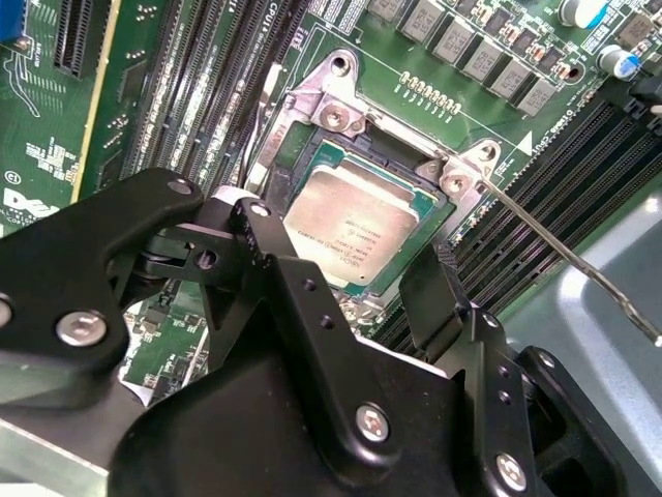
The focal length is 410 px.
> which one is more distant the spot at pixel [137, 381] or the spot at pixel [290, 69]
I think the spot at pixel [137, 381].
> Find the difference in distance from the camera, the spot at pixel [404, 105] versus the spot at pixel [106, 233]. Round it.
by 0.05 meters
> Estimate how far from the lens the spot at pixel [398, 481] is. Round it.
0.06 meters.
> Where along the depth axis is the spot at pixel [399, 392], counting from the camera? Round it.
The depth is 0.08 meters.
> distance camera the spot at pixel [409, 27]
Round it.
0.11 meters.
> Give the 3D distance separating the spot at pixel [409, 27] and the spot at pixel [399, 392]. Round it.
0.09 meters or so.
